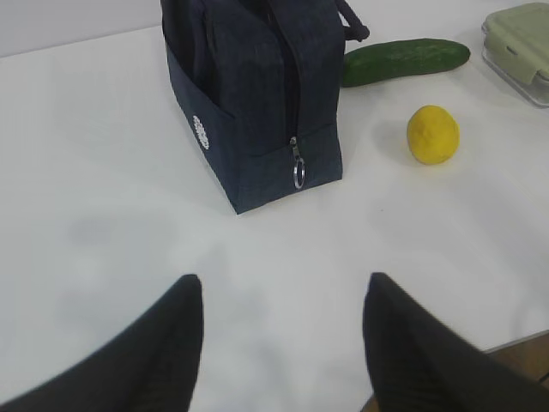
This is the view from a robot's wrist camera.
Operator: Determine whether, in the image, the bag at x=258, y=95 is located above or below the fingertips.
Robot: above
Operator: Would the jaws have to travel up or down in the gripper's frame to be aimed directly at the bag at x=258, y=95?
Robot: up
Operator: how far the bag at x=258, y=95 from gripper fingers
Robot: 0.215 metres
